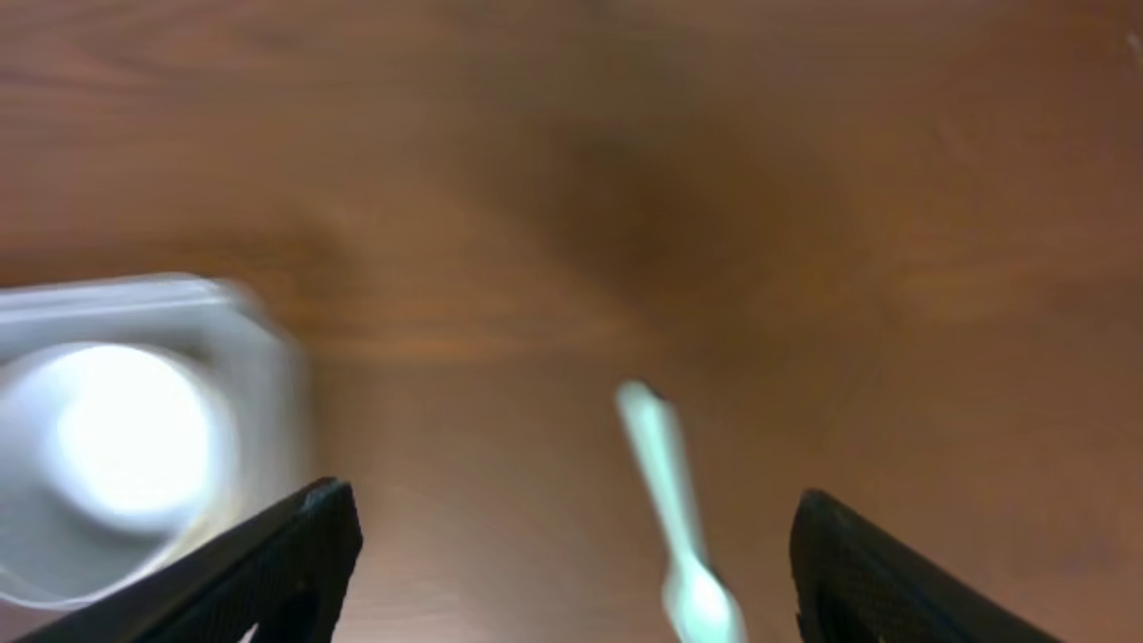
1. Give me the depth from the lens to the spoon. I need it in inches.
around 12.8 inches
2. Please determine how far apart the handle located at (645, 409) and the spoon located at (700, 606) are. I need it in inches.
around 4.5 inches
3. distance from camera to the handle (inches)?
around 13.9 inches
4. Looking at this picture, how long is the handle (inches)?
around 4.2 inches
